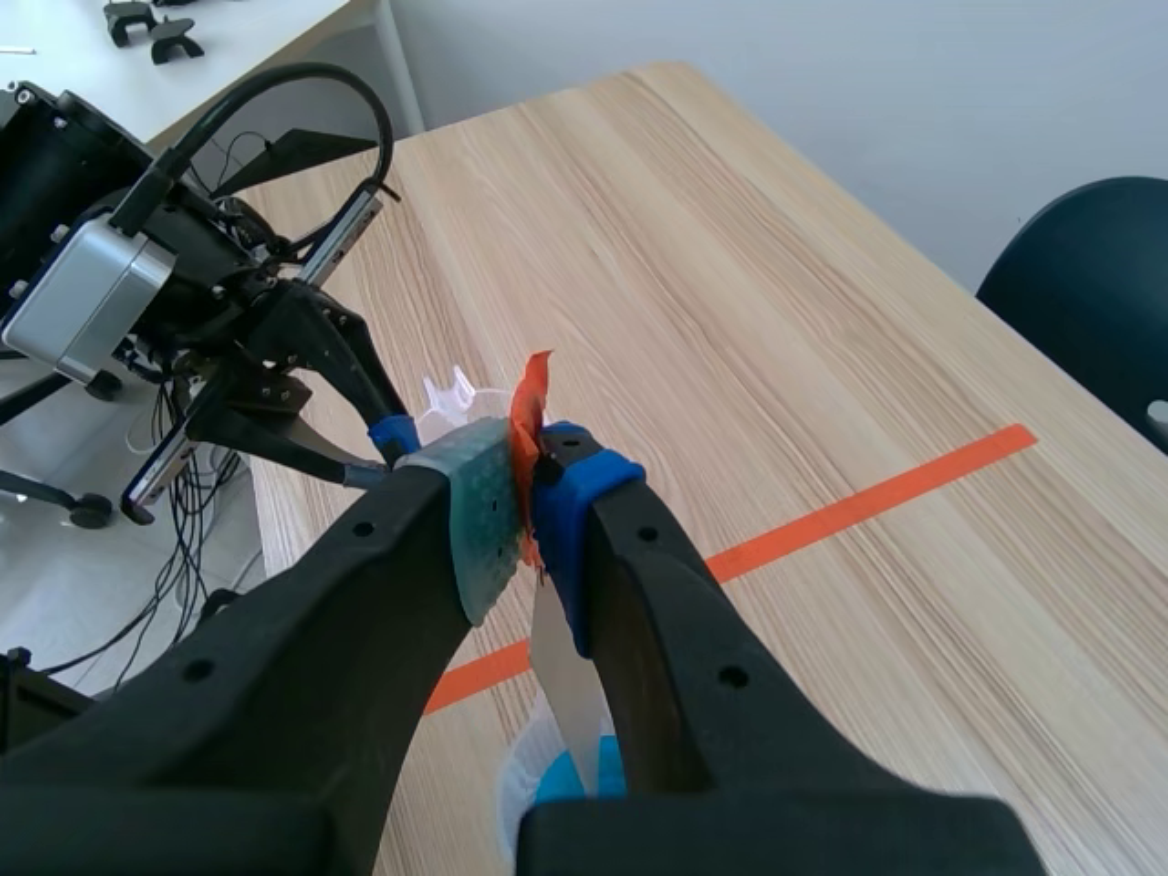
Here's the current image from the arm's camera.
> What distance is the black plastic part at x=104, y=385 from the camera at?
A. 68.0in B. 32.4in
A
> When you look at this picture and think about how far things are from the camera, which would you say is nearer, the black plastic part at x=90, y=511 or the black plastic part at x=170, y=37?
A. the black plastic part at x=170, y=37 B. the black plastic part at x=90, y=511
A
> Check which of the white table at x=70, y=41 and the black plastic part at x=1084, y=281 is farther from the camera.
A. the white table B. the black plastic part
A
